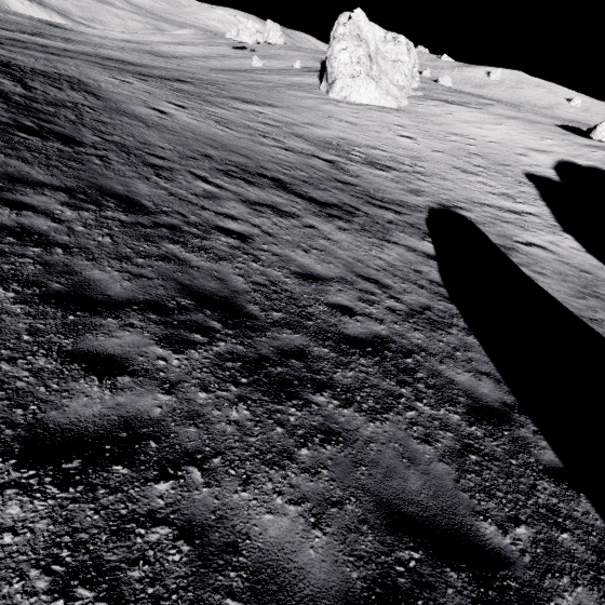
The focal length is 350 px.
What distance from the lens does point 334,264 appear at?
833 cm

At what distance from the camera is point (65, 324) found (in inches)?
157

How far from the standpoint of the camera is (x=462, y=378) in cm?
570

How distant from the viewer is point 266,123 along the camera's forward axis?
2115cm

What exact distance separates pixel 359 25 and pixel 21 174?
40.4 metres

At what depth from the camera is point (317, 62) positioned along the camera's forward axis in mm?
61927

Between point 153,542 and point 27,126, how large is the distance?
36.9 feet

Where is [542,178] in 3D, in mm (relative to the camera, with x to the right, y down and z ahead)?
(17395, -8910, 24645)

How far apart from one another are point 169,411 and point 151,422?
21cm

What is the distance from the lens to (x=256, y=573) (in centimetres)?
246

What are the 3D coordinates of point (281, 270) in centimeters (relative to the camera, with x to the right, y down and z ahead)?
(-42, -65, 718)

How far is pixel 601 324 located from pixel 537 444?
26.2 ft

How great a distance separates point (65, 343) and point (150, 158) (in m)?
8.57

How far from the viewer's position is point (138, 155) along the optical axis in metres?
10.5

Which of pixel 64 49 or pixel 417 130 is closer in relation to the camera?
pixel 417 130

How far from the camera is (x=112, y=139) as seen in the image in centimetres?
1090

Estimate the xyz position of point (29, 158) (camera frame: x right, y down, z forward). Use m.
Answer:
(-5.91, -3.12, 7.75)

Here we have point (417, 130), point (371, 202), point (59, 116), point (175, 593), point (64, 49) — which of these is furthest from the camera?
point (64, 49)

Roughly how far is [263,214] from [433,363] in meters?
6.13

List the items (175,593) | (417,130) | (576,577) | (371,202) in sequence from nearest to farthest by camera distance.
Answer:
(175,593) < (576,577) < (371,202) < (417,130)

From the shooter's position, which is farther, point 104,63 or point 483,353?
point 104,63

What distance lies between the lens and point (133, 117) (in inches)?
561

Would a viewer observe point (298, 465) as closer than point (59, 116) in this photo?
Yes
